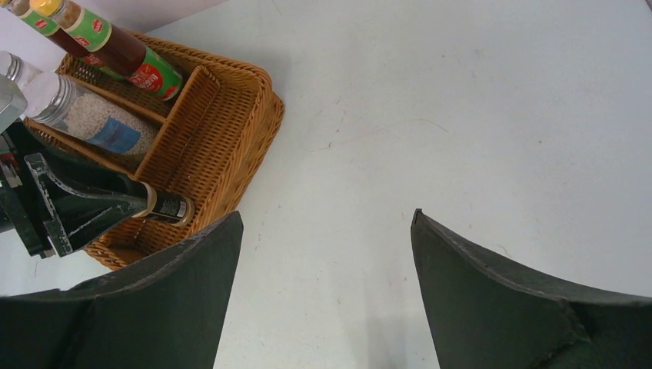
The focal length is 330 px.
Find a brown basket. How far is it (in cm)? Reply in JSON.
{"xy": [221, 123], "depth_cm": 46.9}
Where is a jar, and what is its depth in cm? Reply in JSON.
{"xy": [66, 107], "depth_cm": 36.3}
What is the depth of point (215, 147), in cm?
46.0
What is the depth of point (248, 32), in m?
0.51
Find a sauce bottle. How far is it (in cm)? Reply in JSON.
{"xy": [121, 50], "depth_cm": 40.3}
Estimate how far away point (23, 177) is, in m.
0.27
